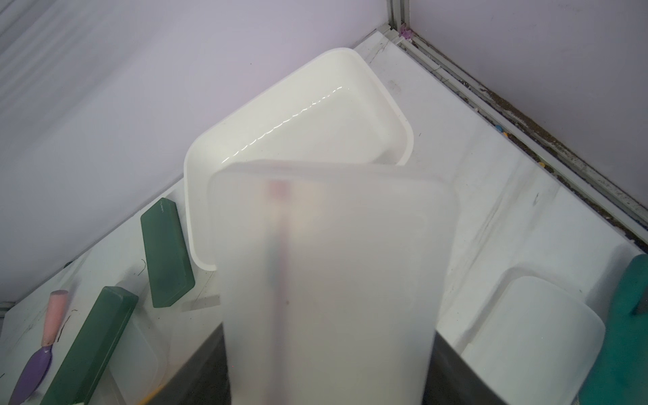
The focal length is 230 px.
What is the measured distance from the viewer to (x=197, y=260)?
329 mm

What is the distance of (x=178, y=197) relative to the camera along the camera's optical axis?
498 mm

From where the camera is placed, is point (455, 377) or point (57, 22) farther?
point (57, 22)

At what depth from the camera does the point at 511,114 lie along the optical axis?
34.8 centimetres

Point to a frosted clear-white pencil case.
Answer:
(330, 263)

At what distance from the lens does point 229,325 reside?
0.228 ft

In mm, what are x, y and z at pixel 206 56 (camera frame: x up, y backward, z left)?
(228, -394, 197)

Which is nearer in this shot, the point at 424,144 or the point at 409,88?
the point at 424,144

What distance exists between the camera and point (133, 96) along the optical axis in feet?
1.280

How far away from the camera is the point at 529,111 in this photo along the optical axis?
0.334 m

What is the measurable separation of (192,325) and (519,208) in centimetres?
48.1

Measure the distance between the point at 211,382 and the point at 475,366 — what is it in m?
0.287

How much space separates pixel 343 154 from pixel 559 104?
28.8 cm

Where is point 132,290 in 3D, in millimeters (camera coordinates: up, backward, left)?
(-173, -454, 374)

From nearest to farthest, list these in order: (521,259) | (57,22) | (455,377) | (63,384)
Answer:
(455,377) → (521,259) → (57,22) → (63,384)

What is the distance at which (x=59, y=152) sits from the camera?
15.95 inches

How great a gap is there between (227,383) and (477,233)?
308 millimetres

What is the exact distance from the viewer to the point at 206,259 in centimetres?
33.6
